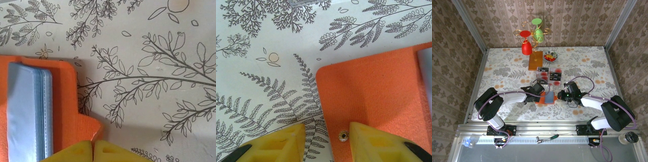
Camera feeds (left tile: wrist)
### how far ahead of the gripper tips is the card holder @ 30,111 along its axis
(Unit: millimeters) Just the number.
32

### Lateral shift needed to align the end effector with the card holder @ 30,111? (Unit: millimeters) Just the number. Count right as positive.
-38

